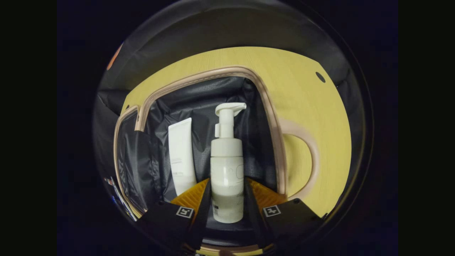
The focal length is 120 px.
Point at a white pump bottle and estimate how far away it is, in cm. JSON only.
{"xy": [226, 167], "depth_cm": 11.4}
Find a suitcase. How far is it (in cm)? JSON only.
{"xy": [271, 117], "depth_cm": 12.0}
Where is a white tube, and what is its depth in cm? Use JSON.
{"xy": [181, 153], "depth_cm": 18.2}
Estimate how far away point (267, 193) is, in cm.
9.4
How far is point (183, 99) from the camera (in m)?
0.186
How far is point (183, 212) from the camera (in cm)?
6.7
